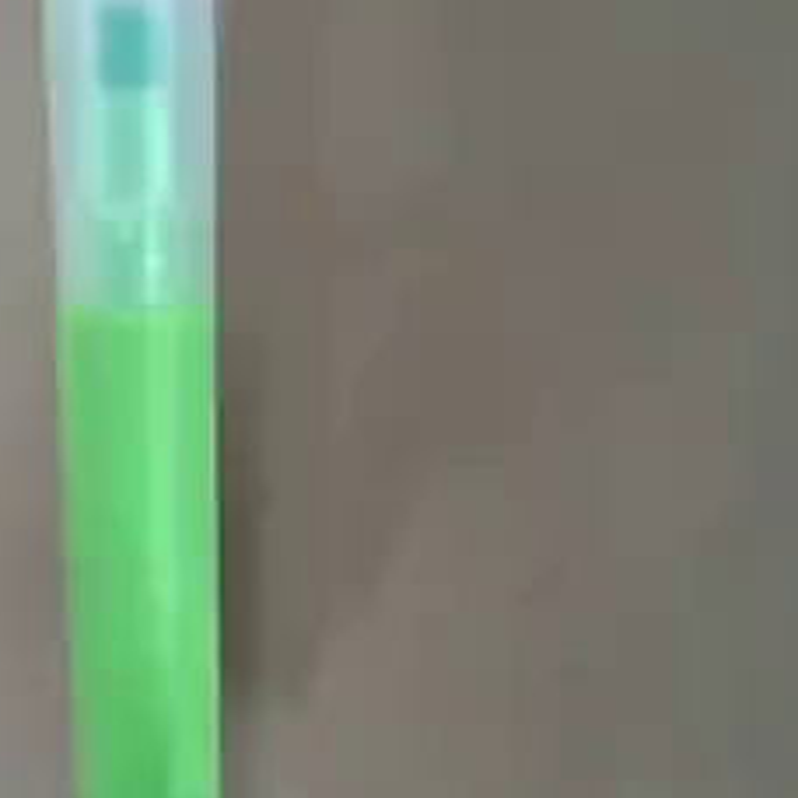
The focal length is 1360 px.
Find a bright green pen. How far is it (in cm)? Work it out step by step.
Pixel: (134, 516)
Edge pixels: (64, 516), (218, 515)
Span in pixels = √((218 − 64)² + (516 − 515)²) = 154 px
Actual span ≈ 1.5 cm
Distance from the camera = focal length × actual span ÷ span in pixels = 1360 × 1.5 ÷ 154 = 13.2 cm
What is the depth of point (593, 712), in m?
0.212
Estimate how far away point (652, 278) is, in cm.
19.9
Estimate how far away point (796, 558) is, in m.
0.208
